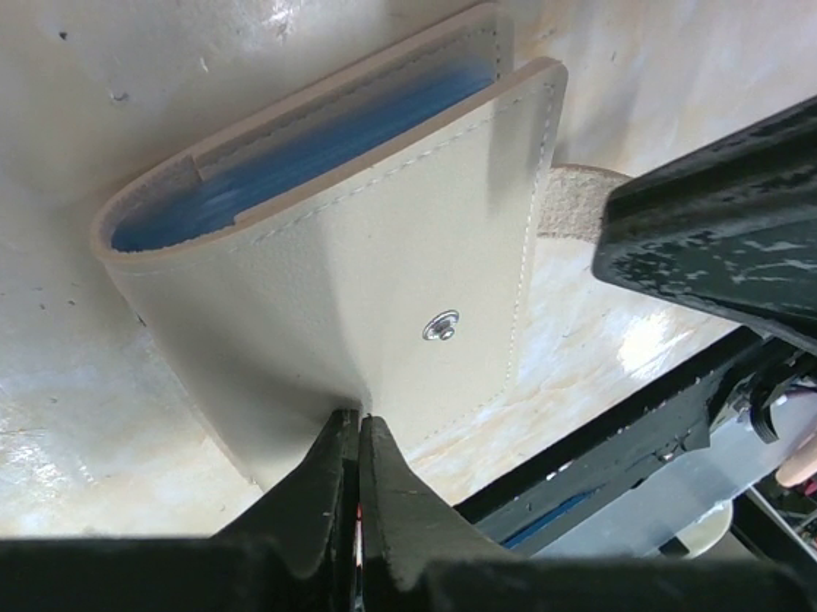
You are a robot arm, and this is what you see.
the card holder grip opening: 73 millimetres
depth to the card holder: 97 millimetres
